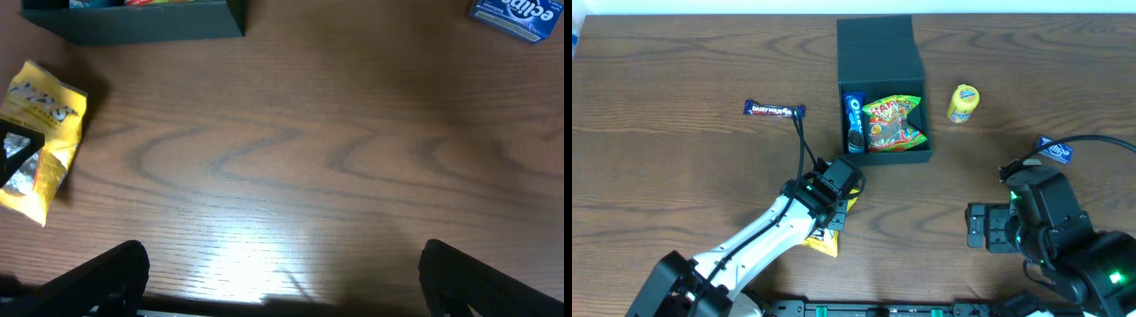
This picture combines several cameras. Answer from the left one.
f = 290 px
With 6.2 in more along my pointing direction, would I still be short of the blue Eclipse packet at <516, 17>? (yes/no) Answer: yes
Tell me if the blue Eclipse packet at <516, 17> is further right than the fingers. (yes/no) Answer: yes
